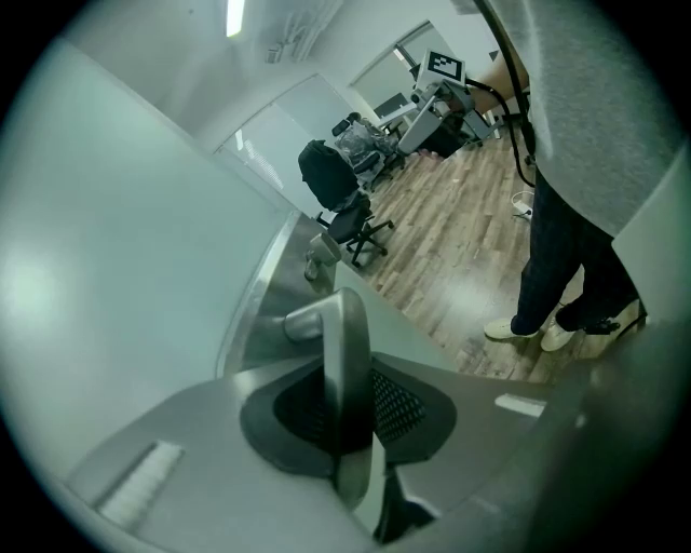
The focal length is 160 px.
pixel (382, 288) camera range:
1.3 metres
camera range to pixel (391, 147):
2.1 metres
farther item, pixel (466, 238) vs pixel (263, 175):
pixel (263, 175)
